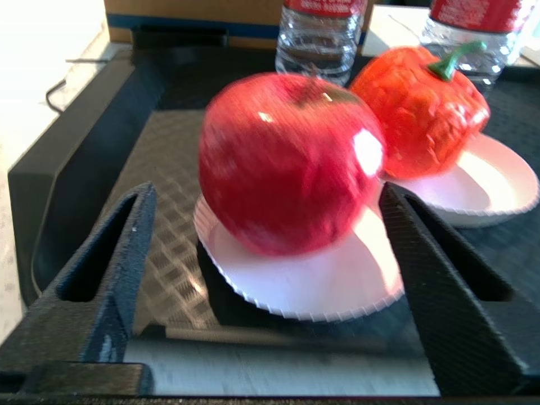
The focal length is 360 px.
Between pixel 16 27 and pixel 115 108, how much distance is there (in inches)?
11.67

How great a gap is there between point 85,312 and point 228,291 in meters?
0.09

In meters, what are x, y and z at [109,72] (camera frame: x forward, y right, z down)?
(0.256, -0.117, -0.095)

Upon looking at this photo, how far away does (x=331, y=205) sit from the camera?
0.435 feet

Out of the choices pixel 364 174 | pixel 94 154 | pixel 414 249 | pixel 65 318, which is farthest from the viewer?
pixel 94 154

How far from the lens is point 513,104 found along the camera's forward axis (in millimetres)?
334

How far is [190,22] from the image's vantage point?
1.221ft

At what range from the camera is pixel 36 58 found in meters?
0.34

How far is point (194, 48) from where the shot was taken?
34.9cm

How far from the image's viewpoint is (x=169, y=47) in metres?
0.34

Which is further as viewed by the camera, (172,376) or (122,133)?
(122,133)

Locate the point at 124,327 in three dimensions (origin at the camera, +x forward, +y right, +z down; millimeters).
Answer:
(80, -33, 29)

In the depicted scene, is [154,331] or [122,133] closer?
[154,331]

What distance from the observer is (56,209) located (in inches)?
6.22

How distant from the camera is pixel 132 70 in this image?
259mm

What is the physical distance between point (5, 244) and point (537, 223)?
11.07 inches

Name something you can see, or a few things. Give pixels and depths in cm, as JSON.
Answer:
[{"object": "red apple", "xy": [291, 163], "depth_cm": 12.6}, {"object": "black tray", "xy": [64, 168], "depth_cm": 16.9}, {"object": "white paper plate", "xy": [305, 287], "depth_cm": 15.5}, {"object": "red pepper", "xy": [418, 112], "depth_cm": 19.1}]

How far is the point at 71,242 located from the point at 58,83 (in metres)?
0.20
